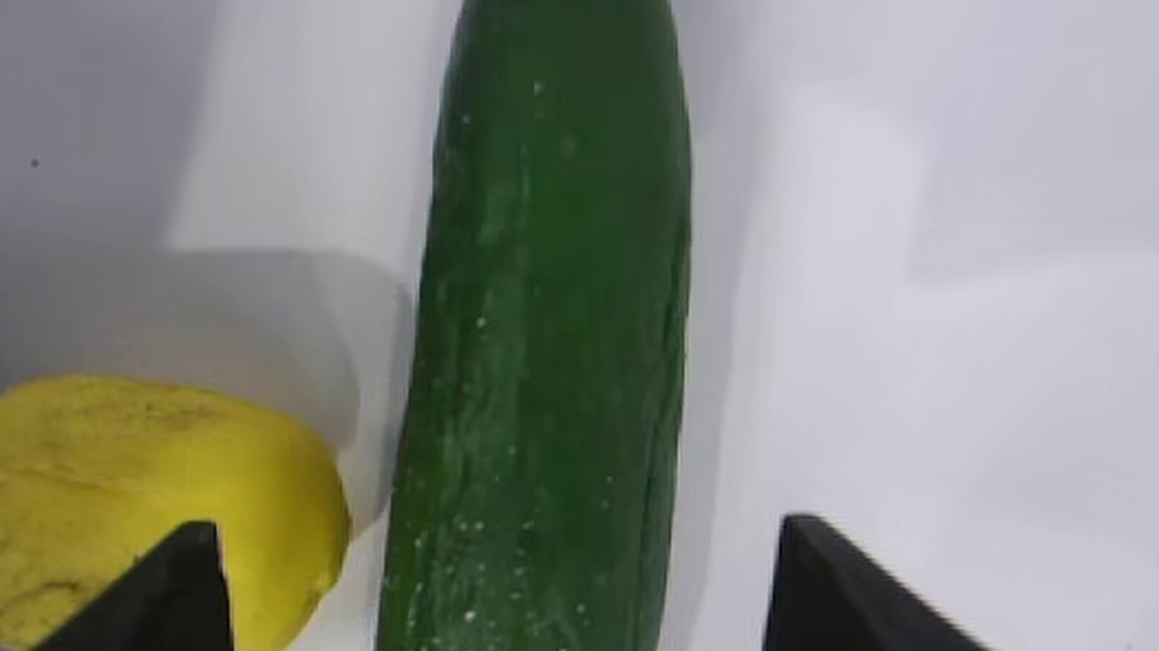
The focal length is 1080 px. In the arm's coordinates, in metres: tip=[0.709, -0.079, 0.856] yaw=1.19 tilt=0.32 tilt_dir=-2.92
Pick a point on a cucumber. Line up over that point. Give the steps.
Cucumber: at (546, 427)
Where the gripper would land: (527, 518)
Error right in the image ≈ 0.002 m
Error up in the image ≈ 0.013 m
Image right, in the arm's axes = (cos(yaw), sin(yaw)) = (cos(1.19), sin(1.19)) = (0.372, 0.928)
Image up, in the arm's axes = (-sin(yaw), cos(yaw)) = (-0.928, 0.372)
Move = error right * image right + error up * image up = 0.002 * (0.372, 0.928) + 0.013 * (-0.928, 0.372) = (-0.011, 0.007) m
New position = tip + move = (0.709, -0.079) + (-0.011, 0.007) = (0.698, -0.072) m
Length of the move = sqrt((-0.011)^2 + 0.007^2) = 0.013 m
Lined up already (within 0.02 m)? 0.013 < 0.02, so yes
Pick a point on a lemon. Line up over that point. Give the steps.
Lemon: at (124, 508)
Where the gripper would land: (527, 518)
Error right in the image ≈ -0.057 m
Error up in the image ≈ 0.000 m
Image right, in the arm's axes = (cos(yaw), sin(yaw)) = (cos(1.19), sin(1.19)) = (0.372, 0.928)
Image up, in the arm's axes = (-sin(yaw), cos(yaw)) = (-0.928, 0.372)
Move = error right * image right + error up * image up = -0.057 * (0.372, 0.928) + 0.000 * (-0.928, 0.372) = (-0.021, -0.053) m
New position = tip + move = (0.709, -0.079) + (-0.021, -0.053) = (0.688, -0.132) m
Length of the move = sqrt((-0.021)^2 + (-0.053)^2) = 0.057 m
Lined up already (within 0.02 m)? 0.057 >= 0.02, so no
